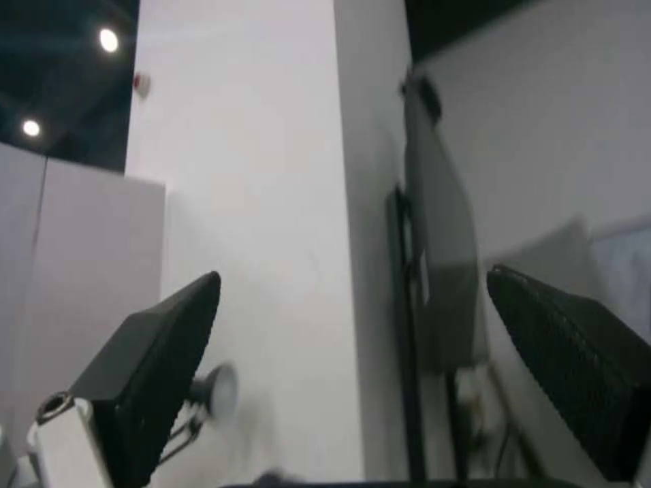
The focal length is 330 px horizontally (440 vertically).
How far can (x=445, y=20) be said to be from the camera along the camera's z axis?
8.165ft

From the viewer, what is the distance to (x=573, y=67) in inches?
81.96

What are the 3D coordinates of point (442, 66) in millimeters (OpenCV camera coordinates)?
(899, -1023, 2528)

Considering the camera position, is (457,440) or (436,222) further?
(457,440)

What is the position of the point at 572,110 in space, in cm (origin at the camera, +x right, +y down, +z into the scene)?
(154.6, -62.8, 205.4)

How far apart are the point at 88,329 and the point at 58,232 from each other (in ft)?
0.776

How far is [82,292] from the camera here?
3.310ft

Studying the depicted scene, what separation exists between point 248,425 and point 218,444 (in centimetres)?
14.2

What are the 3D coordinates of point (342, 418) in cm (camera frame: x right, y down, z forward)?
(4.3, 32.9, 82.7)

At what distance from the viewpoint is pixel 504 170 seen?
2.204m

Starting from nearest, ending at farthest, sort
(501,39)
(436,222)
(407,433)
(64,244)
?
(436,222), (407,433), (64,244), (501,39)

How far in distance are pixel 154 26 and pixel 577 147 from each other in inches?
94.28

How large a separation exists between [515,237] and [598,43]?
1.015 m

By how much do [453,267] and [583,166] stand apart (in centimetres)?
183.5

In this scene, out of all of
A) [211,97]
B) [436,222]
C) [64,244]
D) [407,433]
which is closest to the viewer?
[436,222]

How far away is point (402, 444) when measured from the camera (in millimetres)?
963

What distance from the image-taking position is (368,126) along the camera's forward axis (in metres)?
1.009

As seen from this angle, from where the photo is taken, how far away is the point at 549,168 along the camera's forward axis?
81.64 inches

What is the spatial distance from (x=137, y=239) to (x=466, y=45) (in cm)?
241.4

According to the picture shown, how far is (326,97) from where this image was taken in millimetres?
896

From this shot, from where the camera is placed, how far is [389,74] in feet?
4.170

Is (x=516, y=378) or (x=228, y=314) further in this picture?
(x=516, y=378)

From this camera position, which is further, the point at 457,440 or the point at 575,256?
the point at 457,440
